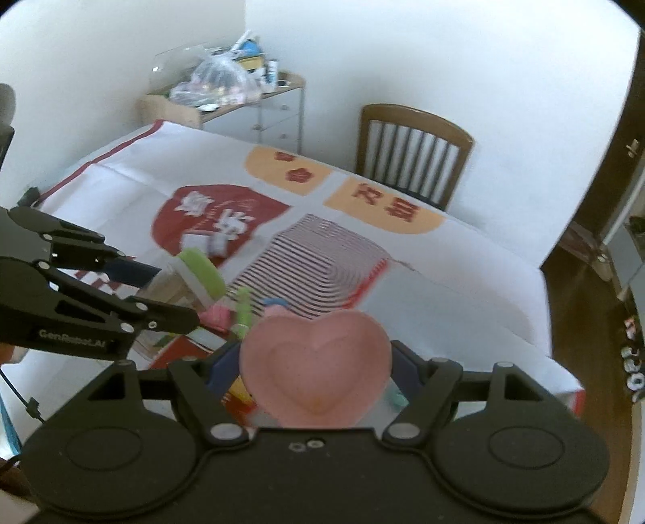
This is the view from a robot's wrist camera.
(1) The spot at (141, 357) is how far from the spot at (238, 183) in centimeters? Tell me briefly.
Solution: Close to 39.9cm.
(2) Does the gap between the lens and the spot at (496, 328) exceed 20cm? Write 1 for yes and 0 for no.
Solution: 1
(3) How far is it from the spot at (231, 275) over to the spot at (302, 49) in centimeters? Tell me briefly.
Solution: The distance is about 115.7cm.
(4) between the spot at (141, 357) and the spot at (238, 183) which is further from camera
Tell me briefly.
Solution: That would be the spot at (238, 183).
